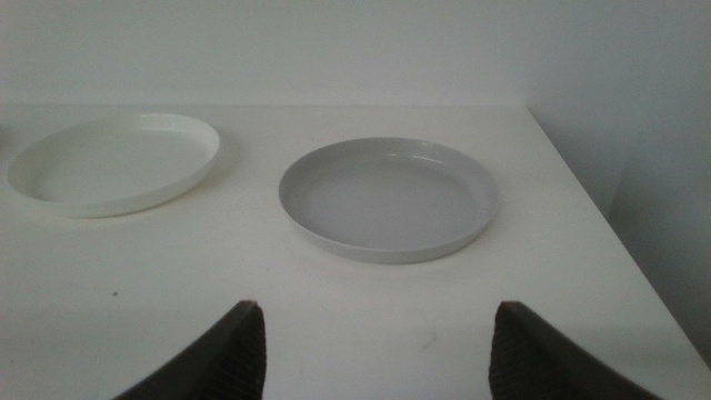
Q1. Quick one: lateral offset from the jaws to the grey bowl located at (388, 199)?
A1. Right 0.021 m.

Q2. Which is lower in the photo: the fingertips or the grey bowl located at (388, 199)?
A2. The fingertips.

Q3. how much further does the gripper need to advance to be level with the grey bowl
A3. 0.322 m.

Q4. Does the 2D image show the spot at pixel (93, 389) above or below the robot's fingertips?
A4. Below.

